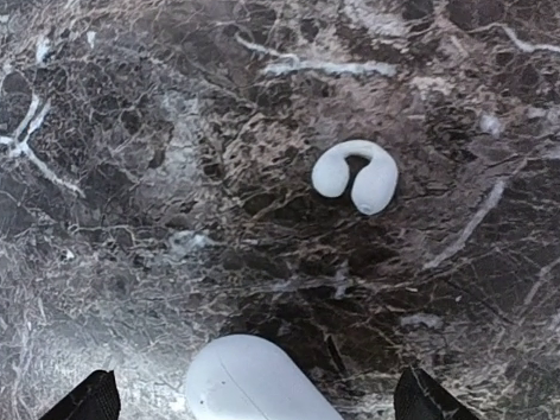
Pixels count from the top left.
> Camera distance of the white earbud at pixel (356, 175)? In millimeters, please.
133 millimeters.
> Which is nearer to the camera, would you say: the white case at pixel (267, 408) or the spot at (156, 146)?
The white case at pixel (267, 408).
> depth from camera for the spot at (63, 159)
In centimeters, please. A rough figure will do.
16 centimeters.
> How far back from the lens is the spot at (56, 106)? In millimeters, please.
159 millimeters.
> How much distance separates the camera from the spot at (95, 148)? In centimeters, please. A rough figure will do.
15 centimeters.
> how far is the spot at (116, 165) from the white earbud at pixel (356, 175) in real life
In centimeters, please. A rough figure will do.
9 centimeters.
